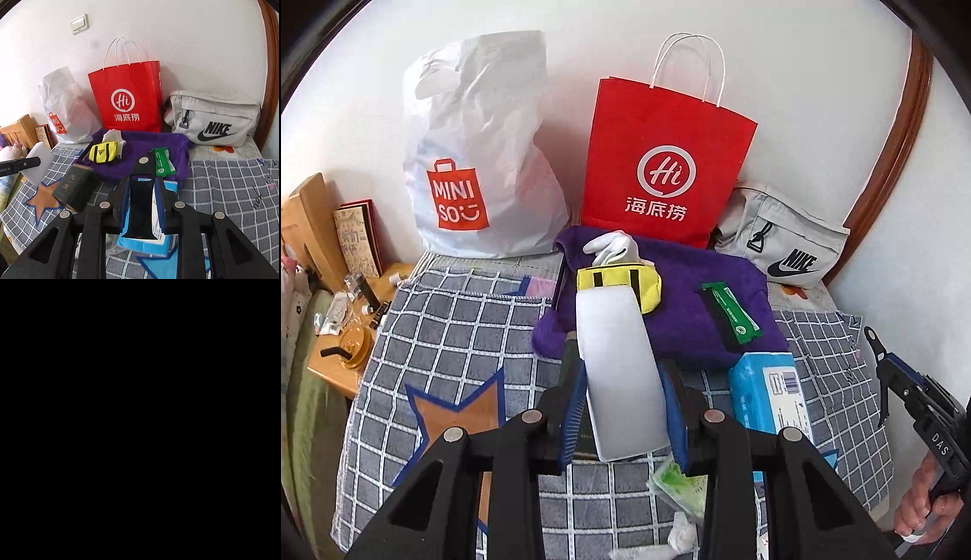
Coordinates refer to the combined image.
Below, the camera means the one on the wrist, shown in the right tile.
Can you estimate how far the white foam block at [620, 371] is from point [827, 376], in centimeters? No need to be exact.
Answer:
About 46 cm, straight-line.
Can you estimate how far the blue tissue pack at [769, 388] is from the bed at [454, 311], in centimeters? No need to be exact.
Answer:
About 41 cm, straight-line.
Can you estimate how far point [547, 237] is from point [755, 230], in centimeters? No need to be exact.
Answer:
About 36 cm, straight-line.
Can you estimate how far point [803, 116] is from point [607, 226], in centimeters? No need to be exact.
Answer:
About 47 cm, straight-line.
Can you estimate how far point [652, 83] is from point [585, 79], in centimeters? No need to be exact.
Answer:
About 11 cm, straight-line.
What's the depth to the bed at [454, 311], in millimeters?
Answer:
306 mm.
